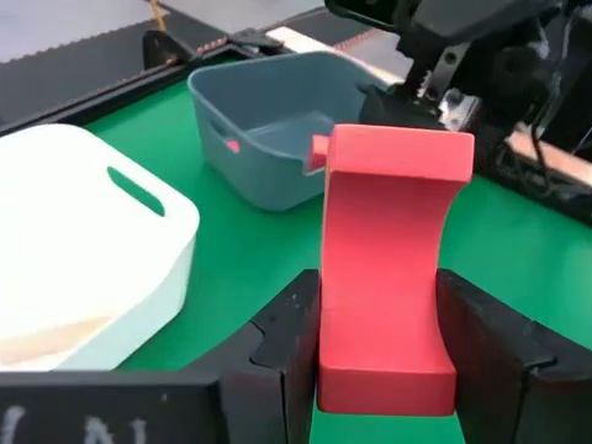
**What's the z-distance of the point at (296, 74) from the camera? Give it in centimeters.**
About 43.7 centimeters from the camera.

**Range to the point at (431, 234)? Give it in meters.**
Somewhere near 0.091 meters.

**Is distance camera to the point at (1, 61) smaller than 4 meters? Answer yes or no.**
Yes.

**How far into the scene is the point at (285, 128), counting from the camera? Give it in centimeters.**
Its depth is about 45.5 centimeters.

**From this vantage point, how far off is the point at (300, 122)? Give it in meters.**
That's 0.467 meters.

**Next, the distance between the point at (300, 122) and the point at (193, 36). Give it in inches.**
Roughly 89.6 inches.

